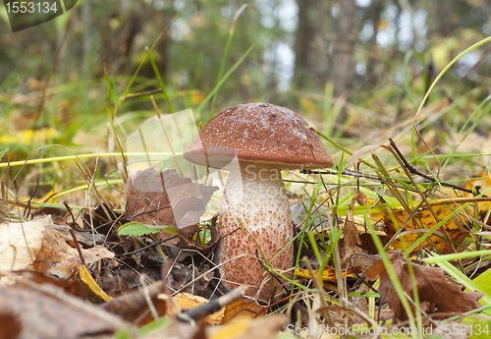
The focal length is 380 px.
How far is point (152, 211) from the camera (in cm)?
22.6
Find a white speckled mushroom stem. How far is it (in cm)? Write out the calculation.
Location: (259, 220)
Edge pixels: (250, 296), (257, 163)
Size in pixels = √((257 − 250)² + (296 − 163)²) = 133 px
True size ≈ 8.3 cm
Distance from the camera = focal length × true size ÷ size in pixels = 380 × 8.3 ÷ 133 = 23.7 cm
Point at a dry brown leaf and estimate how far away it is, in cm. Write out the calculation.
Location: (424, 282)
Edge pixels: (353, 261), (477, 308)
Size in pixels = √((477 − 353)² + (308 − 261)²) = 133 px
True size ≈ 5.7 cm
Distance from the camera = focal length × true size ÷ size in pixels = 380 × 5.7 ÷ 133 = 16.3 cm
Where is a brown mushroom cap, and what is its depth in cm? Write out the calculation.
Location: (258, 139)
Edge pixels: (197, 135), (321, 142)
Size in pixels = √((321 − 197)² + (142 − 135)²) = 124 px
True size ≈ 6.9 cm
Distance from the camera = focal length × true size ÷ size in pixels = 380 × 6.9 ÷ 124 = 21.1 cm
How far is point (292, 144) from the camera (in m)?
0.211
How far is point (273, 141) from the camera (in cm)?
20.9
